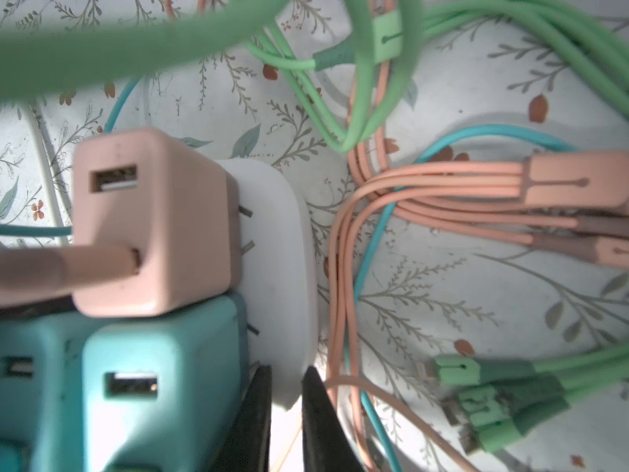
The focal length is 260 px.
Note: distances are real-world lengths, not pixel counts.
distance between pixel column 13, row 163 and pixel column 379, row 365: 27.9 centimeters
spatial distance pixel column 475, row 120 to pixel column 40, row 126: 26.8 centimeters
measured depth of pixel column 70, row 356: 5.9 centimeters
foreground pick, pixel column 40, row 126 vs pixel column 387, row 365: Pixel column 387, row 365
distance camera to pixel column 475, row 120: 11.3 centimeters
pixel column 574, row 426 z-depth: 10.6 centimeters
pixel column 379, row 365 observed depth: 11.9 centimeters
